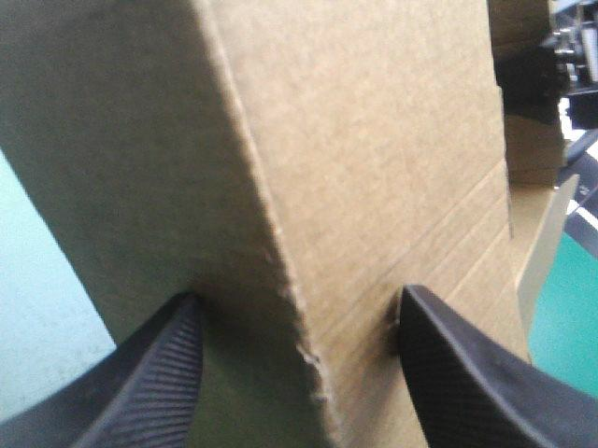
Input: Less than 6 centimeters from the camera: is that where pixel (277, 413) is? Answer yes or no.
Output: No
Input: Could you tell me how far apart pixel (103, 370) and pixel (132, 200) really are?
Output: 4.8 centimeters
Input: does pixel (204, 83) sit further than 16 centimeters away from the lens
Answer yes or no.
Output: No
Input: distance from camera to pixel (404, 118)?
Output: 12.4 centimeters
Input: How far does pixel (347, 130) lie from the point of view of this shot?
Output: 10.5 centimeters
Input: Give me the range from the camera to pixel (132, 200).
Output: 11.8 centimeters
